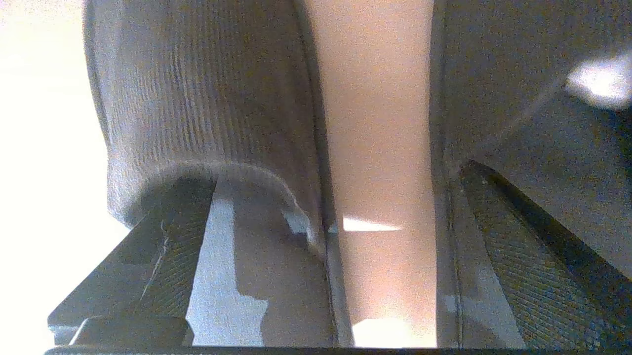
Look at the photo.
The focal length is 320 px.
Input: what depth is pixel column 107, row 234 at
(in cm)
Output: 14.8 cm
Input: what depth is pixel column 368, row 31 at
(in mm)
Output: 140 mm
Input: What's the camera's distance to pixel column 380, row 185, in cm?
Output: 14.9 cm
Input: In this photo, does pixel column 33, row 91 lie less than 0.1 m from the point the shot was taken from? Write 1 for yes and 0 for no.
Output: 0
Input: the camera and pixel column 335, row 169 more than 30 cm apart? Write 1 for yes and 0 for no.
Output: 0
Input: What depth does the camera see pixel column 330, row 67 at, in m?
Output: 0.145 m
